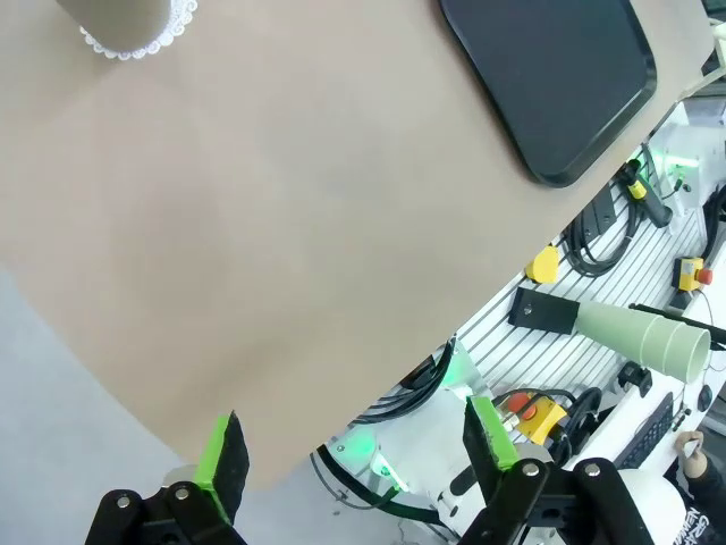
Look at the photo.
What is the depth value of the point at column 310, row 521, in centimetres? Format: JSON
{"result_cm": 143.9}

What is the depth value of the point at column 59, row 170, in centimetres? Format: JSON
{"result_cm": 24.5}

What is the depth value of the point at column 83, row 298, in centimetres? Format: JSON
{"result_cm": 27.1}

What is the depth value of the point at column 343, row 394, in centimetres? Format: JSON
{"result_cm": 36.7}

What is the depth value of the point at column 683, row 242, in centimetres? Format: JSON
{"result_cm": 79.8}

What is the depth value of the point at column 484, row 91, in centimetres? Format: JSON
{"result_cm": 35.4}

